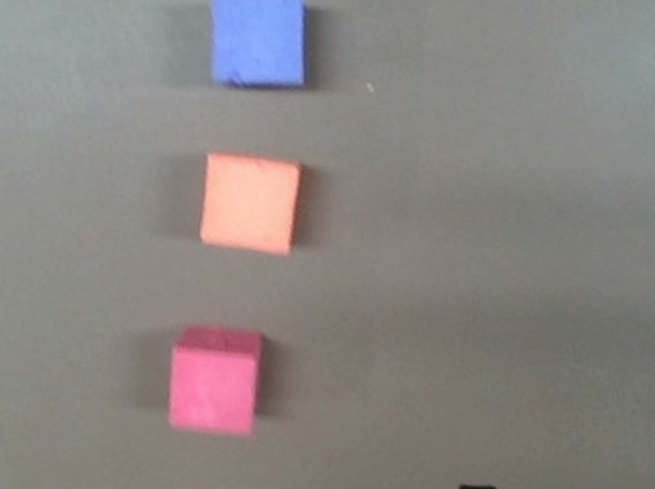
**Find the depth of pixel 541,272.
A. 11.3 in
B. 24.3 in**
B. 24.3 in

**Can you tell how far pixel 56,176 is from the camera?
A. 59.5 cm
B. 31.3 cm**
A. 59.5 cm

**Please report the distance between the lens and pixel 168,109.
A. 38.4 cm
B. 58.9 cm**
B. 58.9 cm

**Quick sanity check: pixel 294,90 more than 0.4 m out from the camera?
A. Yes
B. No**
A. Yes

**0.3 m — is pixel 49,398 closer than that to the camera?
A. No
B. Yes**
A. No

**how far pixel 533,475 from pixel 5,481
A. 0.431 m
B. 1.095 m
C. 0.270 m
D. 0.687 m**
A. 0.431 m

